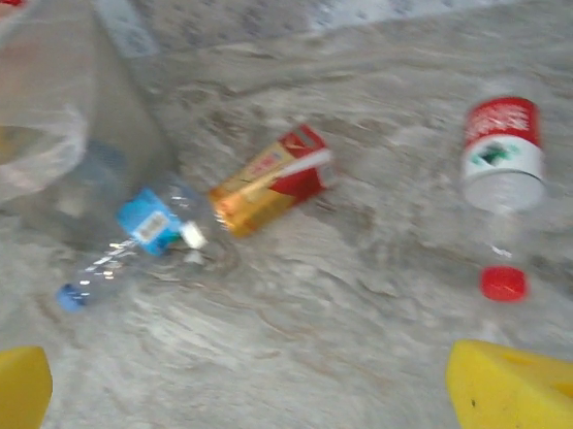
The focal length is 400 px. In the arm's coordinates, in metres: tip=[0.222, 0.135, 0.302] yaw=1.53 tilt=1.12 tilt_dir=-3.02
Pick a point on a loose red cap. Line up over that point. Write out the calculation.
Loose red cap: at (503, 284)
Spot straight below the gripper: below the image
Gap right in the image ≈ 0.126 m
Gap up in the image ≈ 0.113 m
Image right, in the arm's axes = (cos(yaw), sin(yaw)) = (cos(1.53), sin(1.53)) = (0.041, 0.999)
Image up, in the arm's axes = (-sin(yaw), cos(yaw)) = (-0.999, 0.041)
Move = gap right * image right + gap up * image up = 0.126 * (0.041, 0.999) + 0.113 * (-0.999, 0.041) = (-0.108, 0.131) m
New position = tip + move = (0.222, 0.135) + (-0.108, 0.131) = (0.114, 0.266) m
Distance to move = sqrt((-0.108)^2 + 0.131^2) = 0.170 m
Lined up before moving (within 0.02 m)? 0.170 >= 0.02, so no
